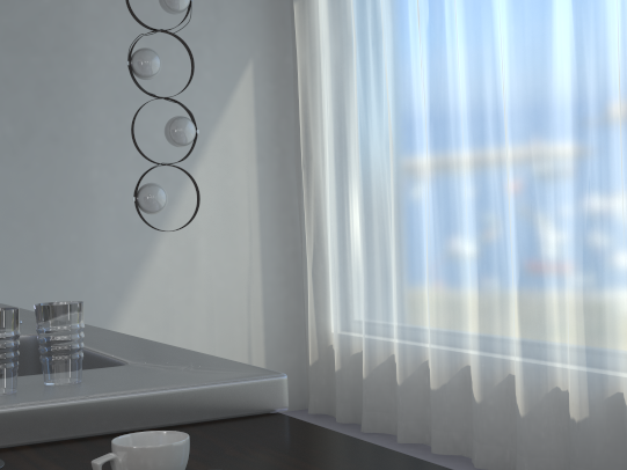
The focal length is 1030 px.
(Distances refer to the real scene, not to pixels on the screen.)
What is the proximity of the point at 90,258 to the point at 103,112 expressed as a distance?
820 mm

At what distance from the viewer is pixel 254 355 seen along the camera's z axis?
20.2 ft

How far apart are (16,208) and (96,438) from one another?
4371 mm

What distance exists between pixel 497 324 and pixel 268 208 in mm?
2090

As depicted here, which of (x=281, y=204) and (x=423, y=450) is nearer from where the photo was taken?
(x=423, y=450)

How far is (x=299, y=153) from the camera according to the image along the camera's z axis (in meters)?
6.18

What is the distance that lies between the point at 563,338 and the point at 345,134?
1977 mm

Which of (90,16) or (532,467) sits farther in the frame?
(90,16)

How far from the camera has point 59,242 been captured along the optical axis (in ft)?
18.5

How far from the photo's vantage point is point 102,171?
575 cm

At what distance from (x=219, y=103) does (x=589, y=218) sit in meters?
2.76

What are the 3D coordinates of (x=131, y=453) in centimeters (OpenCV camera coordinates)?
(-18, 21, 100)

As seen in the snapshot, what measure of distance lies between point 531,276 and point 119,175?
2568 mm

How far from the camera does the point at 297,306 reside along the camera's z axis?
6308 millimetres

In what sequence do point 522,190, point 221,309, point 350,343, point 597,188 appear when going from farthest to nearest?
point 221,309, point 350,343, point 522,190, point 597,188

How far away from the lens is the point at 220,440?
1.33m

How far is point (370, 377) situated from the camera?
5.44 metres

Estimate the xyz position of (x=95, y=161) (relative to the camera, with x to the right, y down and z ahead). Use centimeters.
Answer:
(-122, -41, 573)

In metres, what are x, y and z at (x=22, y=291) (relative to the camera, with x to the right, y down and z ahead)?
(-1.57, 0.30, 5.54)

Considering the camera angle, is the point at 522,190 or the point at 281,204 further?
the point at 281,204

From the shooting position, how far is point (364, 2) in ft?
17.7

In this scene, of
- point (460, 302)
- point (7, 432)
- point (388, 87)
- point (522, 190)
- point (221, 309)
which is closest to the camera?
point (7, 432)

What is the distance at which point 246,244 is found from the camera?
615 cm
